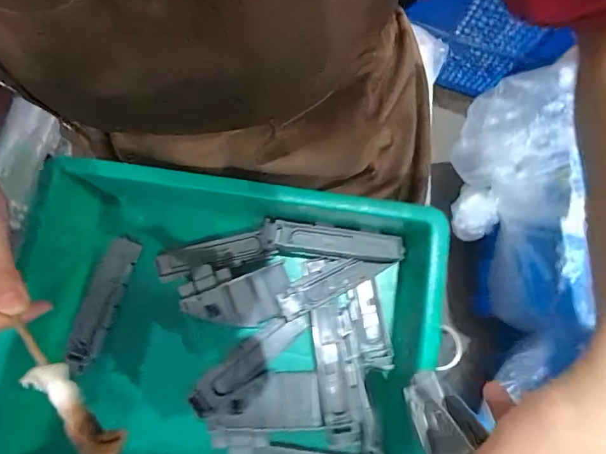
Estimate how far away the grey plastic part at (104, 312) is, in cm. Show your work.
Endpoints: (126, 237), (71, 374)
True size ≈ 14.0 cm
Size in pixels = √((126 − 71)² + (374 − 237)²) = 148 px
Focal length ≈ 390 px
Depth = focal length × true size / size in pixels = 390 × 14.0 / 148 = 36.9 cm
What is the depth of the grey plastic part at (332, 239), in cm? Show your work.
Endpoints: (260, 233), (404, 252)
True size ≈ 13.8 cm
Size in pixels = √((404 − 260)² + (252 − 233)²) = 145 px
Depth = focal length × true size / size in pixels = 390 × 13.8 / 145 = 37.1 cm
